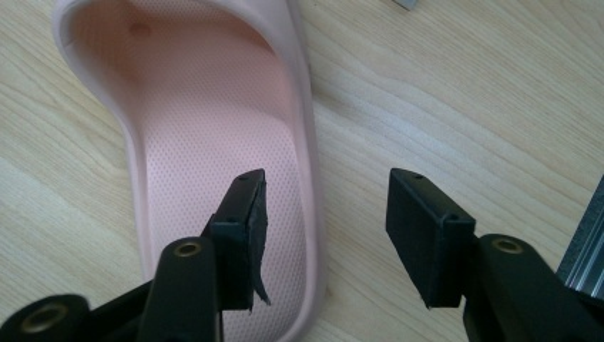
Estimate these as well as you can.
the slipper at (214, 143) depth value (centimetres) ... 14.7
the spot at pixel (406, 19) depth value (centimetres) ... 19.2
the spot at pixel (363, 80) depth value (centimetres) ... 18.4
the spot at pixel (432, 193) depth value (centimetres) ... 8.3
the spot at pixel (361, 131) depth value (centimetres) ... 17.9
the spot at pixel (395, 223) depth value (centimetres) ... 9.6
